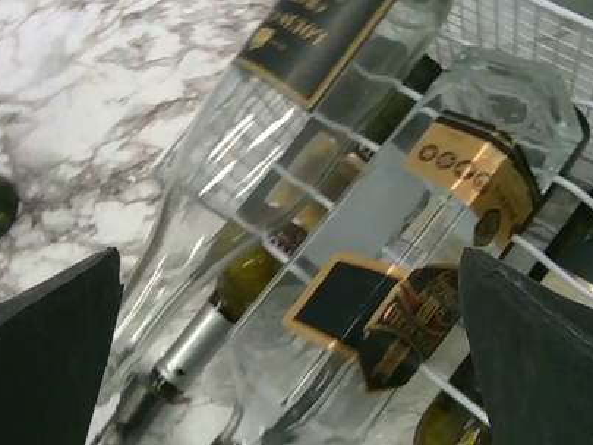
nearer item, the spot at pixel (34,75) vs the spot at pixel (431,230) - the spot at pixel (431,230)
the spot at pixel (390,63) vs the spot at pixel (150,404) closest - the spot at pixel (390,63)
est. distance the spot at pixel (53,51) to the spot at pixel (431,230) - 520 mm
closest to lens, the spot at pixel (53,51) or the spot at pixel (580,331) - the spot at pixel (580,331)
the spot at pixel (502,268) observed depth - 124 mm
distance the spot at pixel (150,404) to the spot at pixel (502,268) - 364 mm
